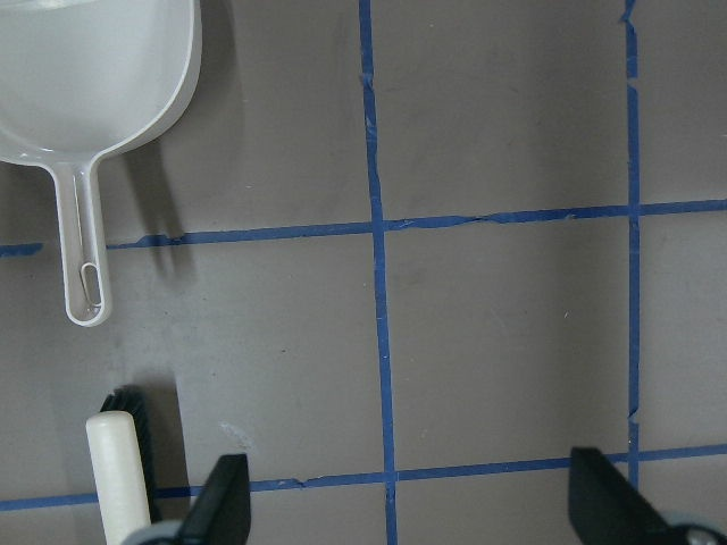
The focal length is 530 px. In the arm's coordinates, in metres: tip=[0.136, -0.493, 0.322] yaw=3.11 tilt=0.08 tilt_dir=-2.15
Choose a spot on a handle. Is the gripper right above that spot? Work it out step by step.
Handle: pixel (86, 288)
Spot straight below the gripper: (365, 320)
Offset right in the picture ≈ -0.212 m
Offset up in the picture ≈ 0.041 m
Picture right, in the arm's axes = (cos(yaw), sin(yaw)) = (cos(3.11), sin(3.11)) = (-1.000, 0.032)
Picture up, in the arm's axes = (-sin(yaw), cos(yaw)) = (-0.032, -1.000)
Move = offset right * picture right + offset up * picture up = -0.212 * (-1.000, 0.032) + 0.041 * (-0.032, -1.000) = (0.211, -0.048) m
Goal = tip + move = (0.136, -0.493) + (0.211, -0.048) = (0.347, -0.541) m
Distance to move = sqrt(0.211^2 + (-0.048)^2) = 0.216 m
Lined up (within 0.02 m)? 0.216 >= 0.02, so no
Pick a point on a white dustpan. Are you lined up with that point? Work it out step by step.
White dustpan: pixel (99, 74)
Spot straight below the gripper: (365, 320)
Offset right in the picture ≈ -0.224 m
Offset up in the picture ≈ 0.223 m
Picture right, in the arm's axes = (cos(yaw), sin(yaw)) = (cos(3.11), sin(3.11)) = (-1.000, 0.032)
Picture up, in the arm's axes = (-sin(yaw), cos(yaw)) = (-0.032, -1.000)
Move = offset right * picture right + offset up * picture up = -0.224 * (-1.000, 0.032) + 0.223 * (-0.032, -1.000) = (0.217, -0.230) m
Goal = tip + move = (0.136, -0.493) + (0.217, -0.230) = (0.353, -0.723) m
Distance to move = sqrt(0.217^2 + (-0.230)^2) = 0.316 m
Lined up (within 0.02 m)? 0.316 >= 0.02, so no
